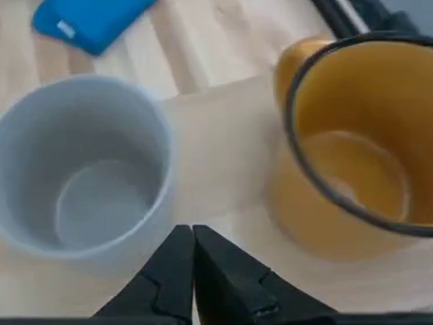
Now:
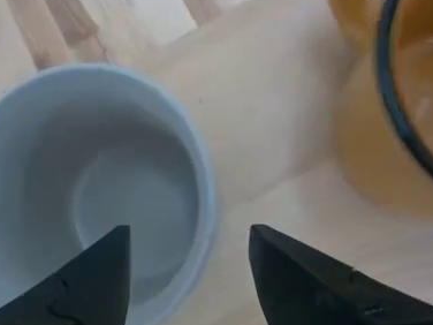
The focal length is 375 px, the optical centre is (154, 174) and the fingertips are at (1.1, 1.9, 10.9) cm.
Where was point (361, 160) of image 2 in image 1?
[282, 201]
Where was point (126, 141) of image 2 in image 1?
[113, 157]
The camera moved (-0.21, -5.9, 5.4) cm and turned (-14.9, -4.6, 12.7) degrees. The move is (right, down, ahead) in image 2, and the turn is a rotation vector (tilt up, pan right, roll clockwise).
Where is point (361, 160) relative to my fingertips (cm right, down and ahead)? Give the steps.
Match in image 1: (282, 201)
Lens distortion: small
With the camera's turn undone = (282, 201) rotated by (14.9, 4.6, -12.7) degrees = (312, 68)
Parallax in y = 68 - 160 = -92 px
Pixels from centre = 68 - 174 = -106 px
Depth = (focal length · move down - pixels from centre · move ahead) / parallax = (375 · (-5.9) - (-106) · 5.4) / (-92) = (-2212.5 - (-572.4)) / (-92) = -1640.1 / (-92) = 17.8 cm
Right of the camera = (x - centre x) · depth / focal length = (361 - 154) · 17.8 / 375 = 9.8 cm
Down from the camera = (y - centre y) · depth / focal length = (160 - 174) · 17.8 / 375 = -0.7 cm
Offset = (right, down, depth) - fingertips = (9.8, -0.7, 17.8) - (1.1, 1.9, 10.9) = (8.7, -2.6, 6.9) cm
Would closing now pinch that exact spot? no
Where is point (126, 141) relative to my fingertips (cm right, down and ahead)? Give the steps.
Match in image 1: (113, 157)
Lens distortion: small
With the camera's turn undone = (113, 157) rotated by (14.9, 4.6, -12.7) degrees = (128, 64)
Parallax in y = 64 - 141 = -77 px
Pixels from centre = 64 - 174 = -110 px
Depth = (focal length · move down - pixels from centre · move ahead) / parallax = (375 · (-5.9) - (-110) · 5.4) / (-77) = (-2212.5 - (-594)) / (-77) = -1618.5 / (-77) = 21.0 cm
Right of the camera = (x - centre x) · depth / focal length = (126 - 154) · 21.0 / 375 = -1.6 cm
Down from the camera = (y - centre y) · depth / focal length = (141 - 174) · 21.0 / 375 = -1.8 cm
Offset = (right, down, depth) - fingertips = (-1.6, -1.8, 21.0) - (1.1, 1.9, 10.9) = (-2.7, -3.7, 10.1) cm
Would closing now pinch that exact spot? no
